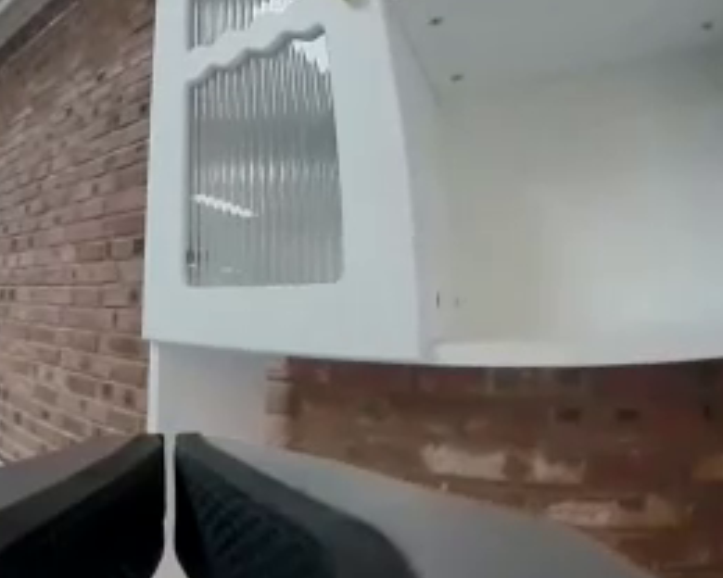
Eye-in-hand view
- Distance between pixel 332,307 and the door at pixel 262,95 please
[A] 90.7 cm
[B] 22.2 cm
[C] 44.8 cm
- B
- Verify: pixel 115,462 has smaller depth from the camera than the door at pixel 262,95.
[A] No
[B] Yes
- B
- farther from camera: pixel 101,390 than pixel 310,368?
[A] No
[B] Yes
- B
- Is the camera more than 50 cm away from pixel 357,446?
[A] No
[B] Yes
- B
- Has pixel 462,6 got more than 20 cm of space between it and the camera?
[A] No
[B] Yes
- B
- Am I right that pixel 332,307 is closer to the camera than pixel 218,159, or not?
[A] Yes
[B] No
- A
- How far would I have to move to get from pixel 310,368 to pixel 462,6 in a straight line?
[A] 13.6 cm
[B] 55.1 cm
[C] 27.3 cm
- B
